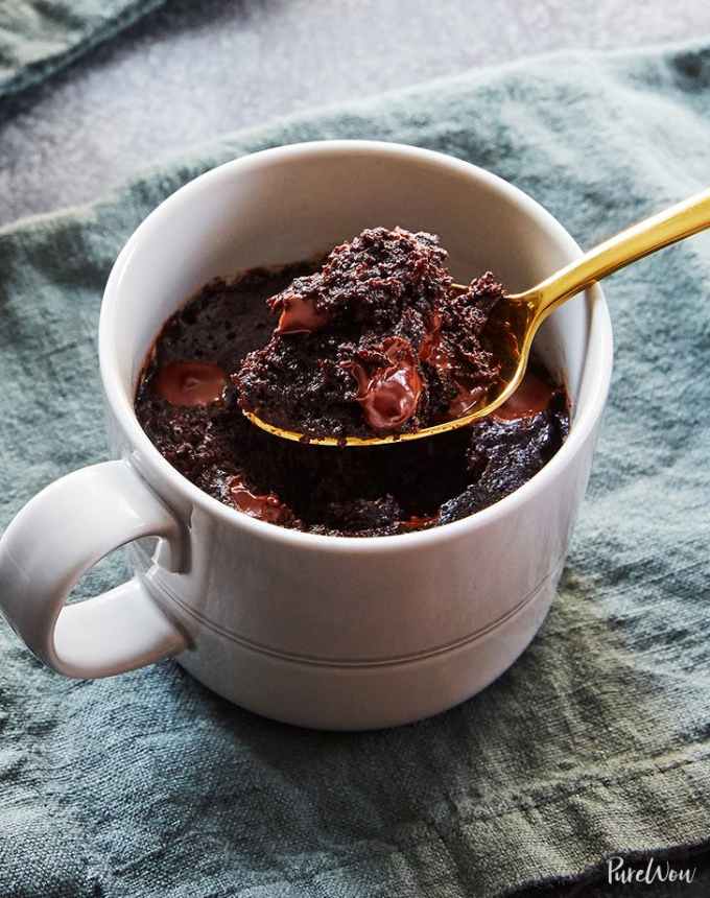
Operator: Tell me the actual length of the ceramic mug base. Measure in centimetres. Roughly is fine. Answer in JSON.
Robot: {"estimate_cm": 6}
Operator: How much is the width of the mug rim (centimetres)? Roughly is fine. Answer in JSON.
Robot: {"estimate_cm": 9}
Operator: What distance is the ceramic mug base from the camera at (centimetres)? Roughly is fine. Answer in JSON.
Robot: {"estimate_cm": 36}
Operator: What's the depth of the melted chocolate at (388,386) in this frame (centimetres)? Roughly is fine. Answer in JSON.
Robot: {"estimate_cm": 36}
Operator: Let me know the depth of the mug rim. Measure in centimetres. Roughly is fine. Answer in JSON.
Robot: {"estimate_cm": 33}
